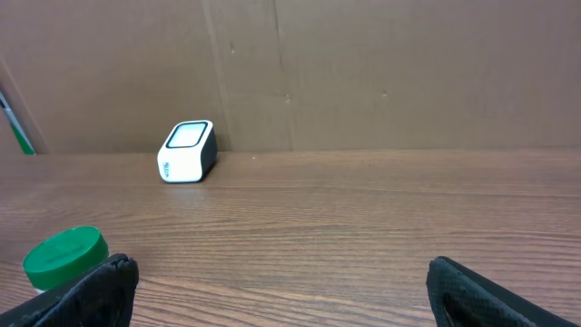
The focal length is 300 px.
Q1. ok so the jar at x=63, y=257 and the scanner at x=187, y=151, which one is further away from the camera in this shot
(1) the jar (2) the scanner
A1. (2)

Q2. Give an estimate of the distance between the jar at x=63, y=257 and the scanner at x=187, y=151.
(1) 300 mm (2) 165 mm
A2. (1)

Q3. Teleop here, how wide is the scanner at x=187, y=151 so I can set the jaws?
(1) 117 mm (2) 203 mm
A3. (1)

